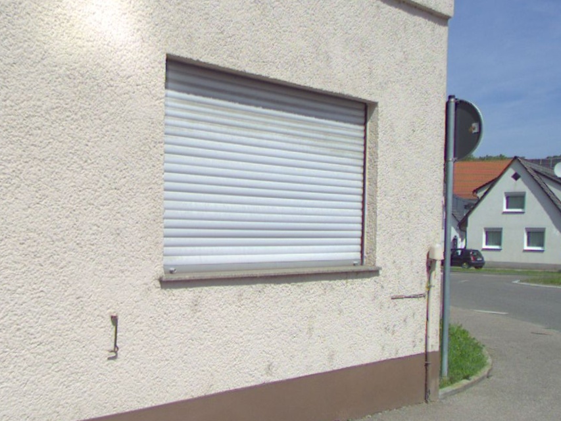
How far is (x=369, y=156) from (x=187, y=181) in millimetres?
1965

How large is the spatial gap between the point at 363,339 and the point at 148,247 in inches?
88.0

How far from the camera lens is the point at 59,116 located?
3.28 m

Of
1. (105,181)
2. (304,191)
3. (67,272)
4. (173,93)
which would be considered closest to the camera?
(67,272)

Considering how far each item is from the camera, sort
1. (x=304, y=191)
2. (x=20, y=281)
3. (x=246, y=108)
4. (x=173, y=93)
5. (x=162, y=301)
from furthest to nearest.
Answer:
1. (x=304, y=191)
2. (x=246, y=108)
3. (x=173, y=93)
4. (x=162, y=301)
5. (x=20, y=281)

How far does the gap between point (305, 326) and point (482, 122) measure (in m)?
3.11

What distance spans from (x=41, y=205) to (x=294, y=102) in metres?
2.23

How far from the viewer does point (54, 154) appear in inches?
129

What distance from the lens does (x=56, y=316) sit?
3.22 metres

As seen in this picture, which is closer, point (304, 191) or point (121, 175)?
point (121, 175)

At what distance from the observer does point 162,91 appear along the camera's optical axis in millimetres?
3810

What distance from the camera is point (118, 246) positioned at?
355 centimetres

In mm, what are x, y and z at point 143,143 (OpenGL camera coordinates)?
(-788, 373, -3715)

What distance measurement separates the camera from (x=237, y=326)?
425 centimetres

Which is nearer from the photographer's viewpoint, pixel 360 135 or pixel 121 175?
pixel 121 175

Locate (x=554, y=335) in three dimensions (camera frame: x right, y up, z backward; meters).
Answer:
(4.35, -1.99, -11.77)

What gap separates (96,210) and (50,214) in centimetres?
28

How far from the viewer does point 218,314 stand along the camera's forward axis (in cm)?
413

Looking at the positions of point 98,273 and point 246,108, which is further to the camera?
point 246,108

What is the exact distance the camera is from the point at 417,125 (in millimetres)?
5904

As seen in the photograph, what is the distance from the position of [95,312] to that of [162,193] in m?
0.81

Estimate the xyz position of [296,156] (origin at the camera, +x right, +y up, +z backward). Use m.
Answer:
(0.09, 0.37, -4.87)

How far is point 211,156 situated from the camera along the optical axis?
13.9 ft
